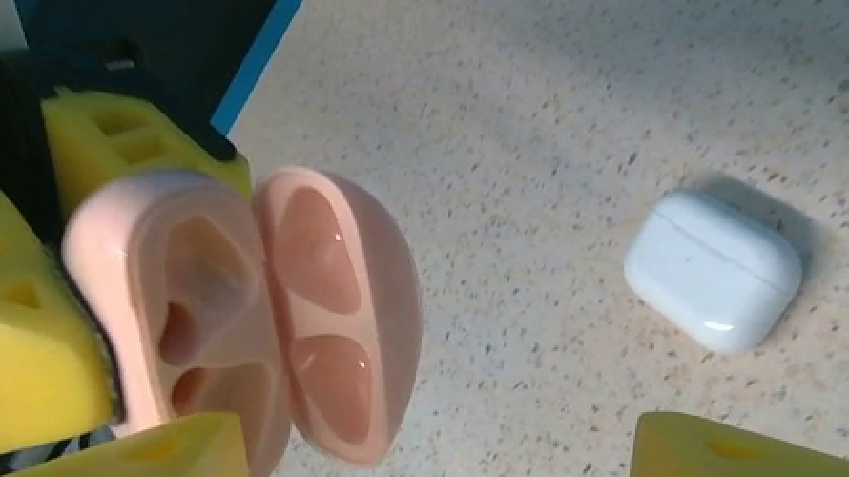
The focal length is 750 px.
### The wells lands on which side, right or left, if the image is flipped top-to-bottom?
Left.

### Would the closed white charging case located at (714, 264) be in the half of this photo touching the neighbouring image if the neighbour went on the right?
Yes.

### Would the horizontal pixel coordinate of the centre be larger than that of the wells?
Yes.

